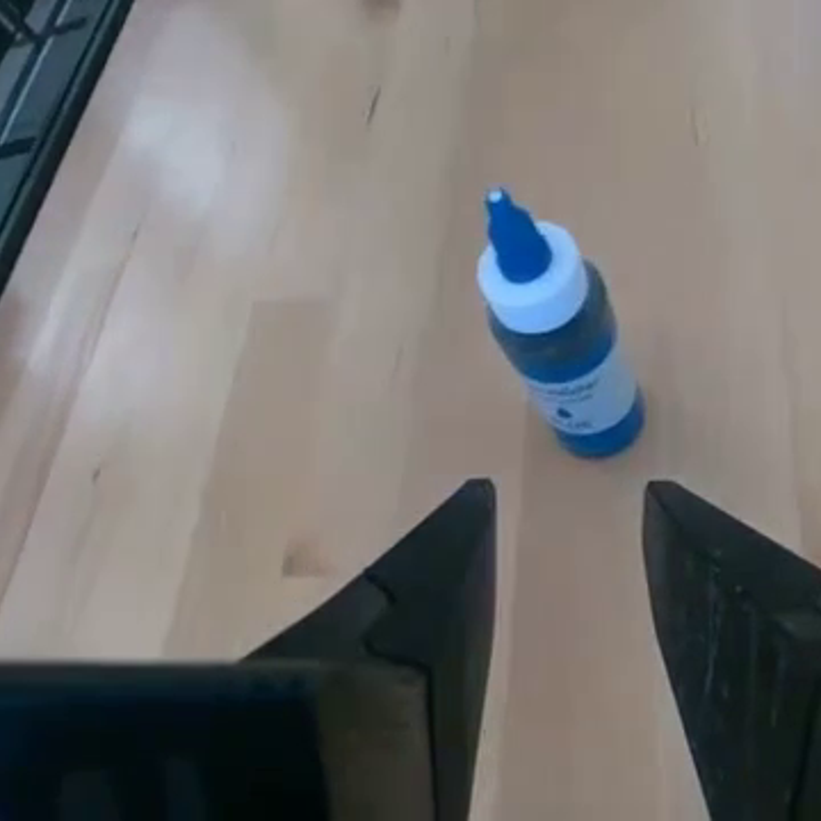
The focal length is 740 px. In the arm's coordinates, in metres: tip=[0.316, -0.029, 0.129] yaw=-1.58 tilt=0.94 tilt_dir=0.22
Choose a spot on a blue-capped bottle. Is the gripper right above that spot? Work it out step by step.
Blue-capped bottle: at (555, 329)
Going straight down, the gripper lands at: (672, 699)
Offset right in the picture ≈ -0.013 m
Offset up in the picture ≈ 0.080 m
Picture right, in the arm's axes = (cos(yaw), sin(yaw)) = (cos(-1.58), sin(-1.58)) = (-0.009, -1.000)
Picture up, in the arm's axes = (-sin(yaw), cos(yaw)) = (1.000, -0.009)
Move = offset right × picture right + offset up × picture up = -0.013 × (-0.009, -1.000) + 0.080 × (1.000, -0.009) = (0.080, 0.012) m
Target = tip + move = (0.316, -0.029) + (0.080, 0.012) = (0.396, -0.017) m
Length of the move = √(0.080² + 0.012²) = 0.081 m
Lined up (within 0.02 m)? 0.081 ≥ 0.02, so no
